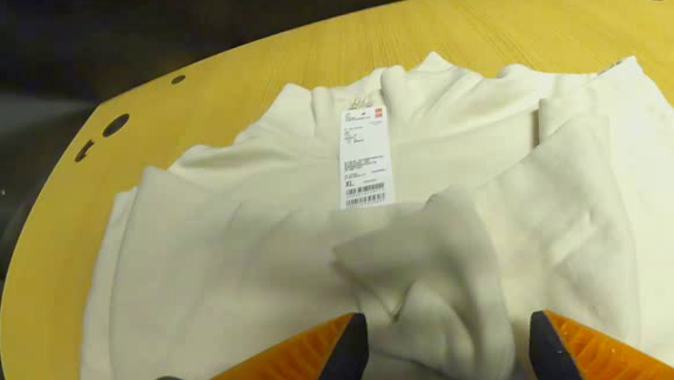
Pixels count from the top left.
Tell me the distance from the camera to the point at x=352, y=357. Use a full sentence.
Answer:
In this image, the depth of the point at x=352, y=357 is roughly 4.8 inches.
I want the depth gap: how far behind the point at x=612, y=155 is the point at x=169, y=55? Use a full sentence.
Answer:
The depth of the point at x=169, y=55 minus the depth of the point at x=612, y=155 comes out to 15.5 inches.
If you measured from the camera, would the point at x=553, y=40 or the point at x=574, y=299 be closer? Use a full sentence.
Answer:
When the point at x=553, y=40 and the point at x=574, y=299 are compared by distance to the camera, the closer is the point at x=574, y=299.
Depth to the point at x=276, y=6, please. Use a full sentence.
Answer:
From where the picture was taken, the point at x=276, y=6 is about 19.1 inches away.
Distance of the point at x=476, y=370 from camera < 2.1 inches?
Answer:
No.
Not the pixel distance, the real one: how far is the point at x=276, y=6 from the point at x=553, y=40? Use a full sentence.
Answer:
A straight line from the point at x=276, y=6 to the point at x=553, y=40 would be 15.1 inches long.
